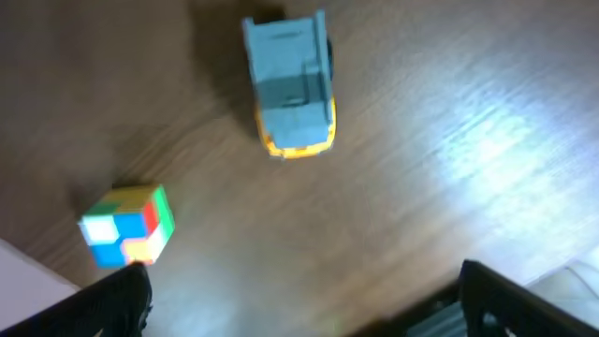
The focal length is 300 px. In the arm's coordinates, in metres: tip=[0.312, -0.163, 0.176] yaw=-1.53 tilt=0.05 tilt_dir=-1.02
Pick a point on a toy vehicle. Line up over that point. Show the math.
Toy vehicle: pixel (287, 45)
Spot straight below the gripper: (290, 149)
Gap right in the image ≈ -0.001 m
Gap up in the image ≈ 0.065 m
Image right, in the arm's axes = (cos(yaw), sin(yaw)) = (cos(-1.53), sin(-1.53)) = (0.041, -0.999)
Image up, in the arm's axes = (-sin(yaw), cos(yaw)) = (0.999, 0.041)
Move = gap right * image right + gap up * image up = -0.001 * (0.041, -0.999) + 0.065 * (0.999, 0.041) = (0.065, 0.004) m
Goal = tip + move = (0.312, -0.163) + (0.065, 0.004) = (0.377, -0.159) m
Distance to move = sqrt(0.065^2 + 0.004^2) = 0.065 m
Lined up to begin with (within 0.02 m)? 0.065 >= 0.02, so no
